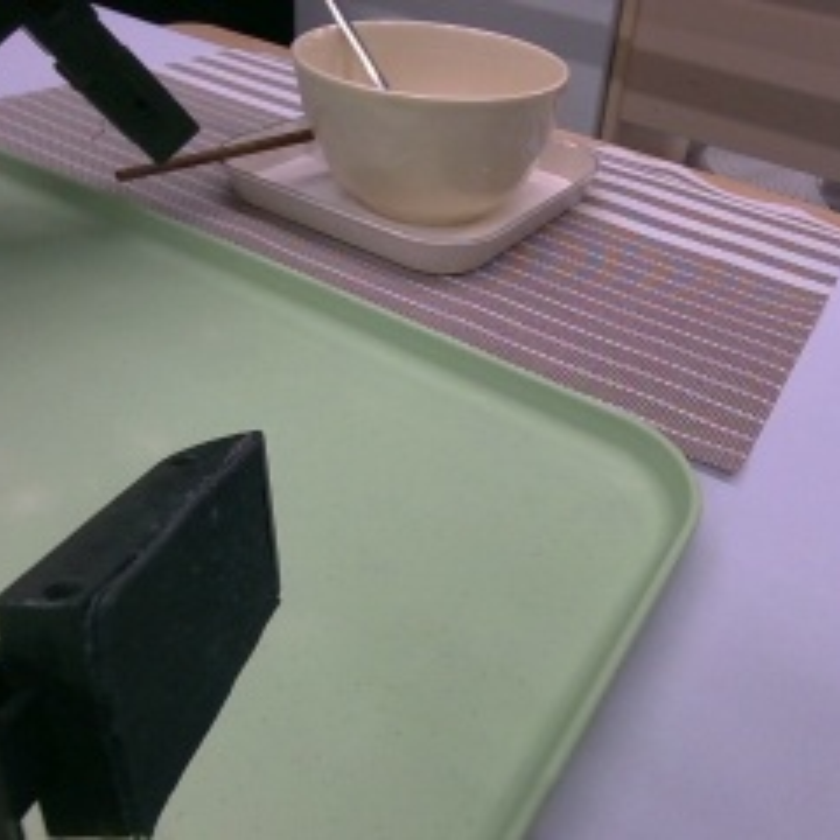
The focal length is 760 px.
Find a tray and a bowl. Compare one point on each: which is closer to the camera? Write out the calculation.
Tray: at (36, 337), depth ≈ 25.2 cm
Bowl: at (432, 145), depth ≈ 30.5 cm
Compare the depths: 25.2 < 30.5
Closer: tray
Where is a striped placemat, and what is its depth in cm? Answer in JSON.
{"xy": [656, 302], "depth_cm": 32.5}
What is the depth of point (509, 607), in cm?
19.0
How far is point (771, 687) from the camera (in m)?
0.184
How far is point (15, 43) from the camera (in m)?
0.507
